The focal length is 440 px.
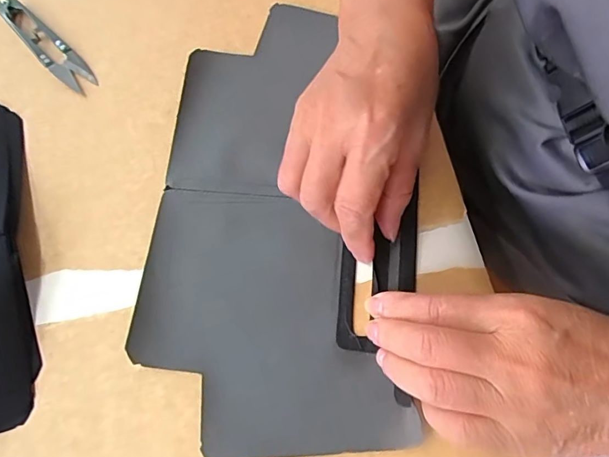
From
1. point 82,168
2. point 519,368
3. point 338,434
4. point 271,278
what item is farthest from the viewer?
point 82,168

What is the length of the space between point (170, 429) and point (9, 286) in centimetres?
12.8

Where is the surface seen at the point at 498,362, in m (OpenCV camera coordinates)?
(0.089, 0.061, 0.202)

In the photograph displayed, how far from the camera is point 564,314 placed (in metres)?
0.21

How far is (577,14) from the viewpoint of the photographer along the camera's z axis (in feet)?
0.62

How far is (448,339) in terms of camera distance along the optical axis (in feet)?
0.69

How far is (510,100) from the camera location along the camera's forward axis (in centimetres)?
29.8

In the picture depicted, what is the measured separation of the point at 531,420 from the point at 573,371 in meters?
0.03

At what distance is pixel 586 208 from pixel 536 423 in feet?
0.43

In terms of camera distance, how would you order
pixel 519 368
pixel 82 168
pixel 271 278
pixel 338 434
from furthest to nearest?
pixel 82 168
pixel 271 278
pixel 338 434
pixel 519 368

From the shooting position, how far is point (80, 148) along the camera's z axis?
0.996 feet

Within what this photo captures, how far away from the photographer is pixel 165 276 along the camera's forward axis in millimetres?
271

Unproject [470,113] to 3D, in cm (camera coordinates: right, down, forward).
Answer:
(13.1, -9.1, 34.4)

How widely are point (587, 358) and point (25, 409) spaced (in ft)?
0.98

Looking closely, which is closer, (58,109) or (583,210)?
(583,210)

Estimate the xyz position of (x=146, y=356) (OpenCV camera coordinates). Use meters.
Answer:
(-0.092, 0.074, 0.260)

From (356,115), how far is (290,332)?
0.13 m

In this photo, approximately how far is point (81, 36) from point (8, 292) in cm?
19.5

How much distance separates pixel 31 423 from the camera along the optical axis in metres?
0.26

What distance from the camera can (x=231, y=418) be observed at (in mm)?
251

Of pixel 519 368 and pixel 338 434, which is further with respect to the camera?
pixel 338 434

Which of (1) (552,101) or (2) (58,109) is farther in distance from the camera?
(2) (58,109)

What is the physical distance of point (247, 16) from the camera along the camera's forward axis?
33.0 cm
